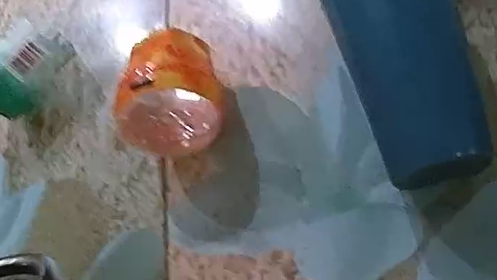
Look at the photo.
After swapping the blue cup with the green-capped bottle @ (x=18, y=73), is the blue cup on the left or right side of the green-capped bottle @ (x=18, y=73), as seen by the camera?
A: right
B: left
B
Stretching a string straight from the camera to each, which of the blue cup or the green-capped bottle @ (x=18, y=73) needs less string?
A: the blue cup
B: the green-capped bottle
A
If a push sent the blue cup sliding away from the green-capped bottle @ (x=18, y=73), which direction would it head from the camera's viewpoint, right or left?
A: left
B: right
B
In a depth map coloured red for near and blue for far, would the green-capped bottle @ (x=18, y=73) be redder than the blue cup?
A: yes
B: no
B
